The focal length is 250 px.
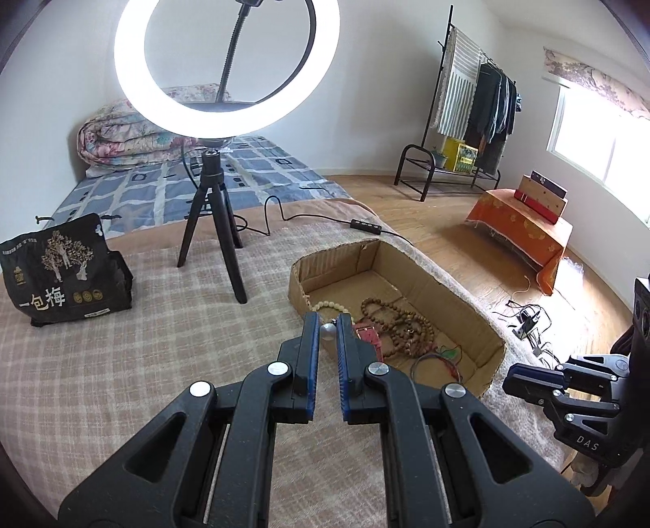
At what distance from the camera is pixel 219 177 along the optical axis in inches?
11.19

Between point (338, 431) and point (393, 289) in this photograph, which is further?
point (393, 289)

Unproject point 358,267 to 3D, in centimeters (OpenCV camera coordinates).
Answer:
(5.2, 1.8, 39.7)

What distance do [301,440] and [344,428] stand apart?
45 mm

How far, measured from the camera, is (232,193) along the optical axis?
0.646m

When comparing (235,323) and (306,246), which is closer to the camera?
(235,323)

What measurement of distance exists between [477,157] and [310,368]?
266.6 centimetres

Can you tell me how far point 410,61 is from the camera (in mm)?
1532

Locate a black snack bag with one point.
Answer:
[61,272]

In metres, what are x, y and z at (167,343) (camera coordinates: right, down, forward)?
(-0.192, 0.106, 0.248)

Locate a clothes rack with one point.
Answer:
(475, 106)

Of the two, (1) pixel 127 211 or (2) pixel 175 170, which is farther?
(2) pixel 175 170

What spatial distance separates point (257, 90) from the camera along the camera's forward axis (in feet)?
4.128

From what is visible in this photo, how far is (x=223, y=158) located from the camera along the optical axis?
92.2 centimetres

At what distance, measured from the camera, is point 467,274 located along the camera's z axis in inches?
42.61

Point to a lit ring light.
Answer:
(228, 69)

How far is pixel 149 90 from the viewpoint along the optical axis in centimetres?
15.5

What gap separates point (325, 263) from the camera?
1.161ft

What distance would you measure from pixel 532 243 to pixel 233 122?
1652 millimetres

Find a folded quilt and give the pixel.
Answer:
(122, 138)

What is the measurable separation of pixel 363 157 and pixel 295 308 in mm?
1886
